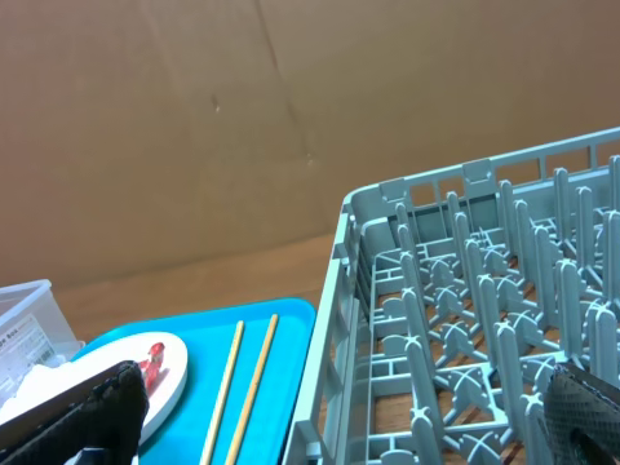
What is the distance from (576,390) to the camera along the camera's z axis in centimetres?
7.9

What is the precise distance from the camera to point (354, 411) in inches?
10.62

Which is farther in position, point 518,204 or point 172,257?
point 172,257

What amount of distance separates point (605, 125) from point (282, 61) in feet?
1.379

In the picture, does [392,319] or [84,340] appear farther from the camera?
[84,340]

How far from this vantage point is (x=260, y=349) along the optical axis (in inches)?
16.88

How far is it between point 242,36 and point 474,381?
18.90 inches

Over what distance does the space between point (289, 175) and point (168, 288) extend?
0.827 feet

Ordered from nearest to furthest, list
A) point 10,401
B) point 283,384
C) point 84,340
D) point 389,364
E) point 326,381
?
point 326,381 < point 389,364 < point 283,384 < point 10,401 < point 84,340

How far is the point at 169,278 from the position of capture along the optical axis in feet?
2.249

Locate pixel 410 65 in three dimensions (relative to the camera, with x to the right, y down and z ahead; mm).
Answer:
(126, -209, 514)

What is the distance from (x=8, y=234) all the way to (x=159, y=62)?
1.476ft

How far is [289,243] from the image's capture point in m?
0.656

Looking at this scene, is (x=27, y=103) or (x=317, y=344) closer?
(x=317, y=344)

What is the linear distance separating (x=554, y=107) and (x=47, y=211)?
0.790 meters

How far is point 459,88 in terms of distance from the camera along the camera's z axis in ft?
1.685

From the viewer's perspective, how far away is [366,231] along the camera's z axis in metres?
0.482

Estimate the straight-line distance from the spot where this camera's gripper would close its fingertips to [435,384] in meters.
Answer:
0.244

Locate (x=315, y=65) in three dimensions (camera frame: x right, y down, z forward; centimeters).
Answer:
(0.8, -21.4, 53.6)

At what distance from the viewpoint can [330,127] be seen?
0.570 metres

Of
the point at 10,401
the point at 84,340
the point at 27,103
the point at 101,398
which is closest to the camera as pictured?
the point at 101,398

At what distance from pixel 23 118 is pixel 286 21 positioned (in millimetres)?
430

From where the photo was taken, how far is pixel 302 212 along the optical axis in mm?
638

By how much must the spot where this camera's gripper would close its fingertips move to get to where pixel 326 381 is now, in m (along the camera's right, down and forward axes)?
(0.002, 0.051, 0.145)

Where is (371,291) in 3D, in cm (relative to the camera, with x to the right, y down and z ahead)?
(6.6, 6.2, 44.0)

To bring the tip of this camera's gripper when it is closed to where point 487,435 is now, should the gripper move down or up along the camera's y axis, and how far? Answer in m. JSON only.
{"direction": "down", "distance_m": 0.086}

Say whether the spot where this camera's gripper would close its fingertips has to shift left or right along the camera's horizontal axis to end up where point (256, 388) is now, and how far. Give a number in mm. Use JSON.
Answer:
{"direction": "left", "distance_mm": 54}
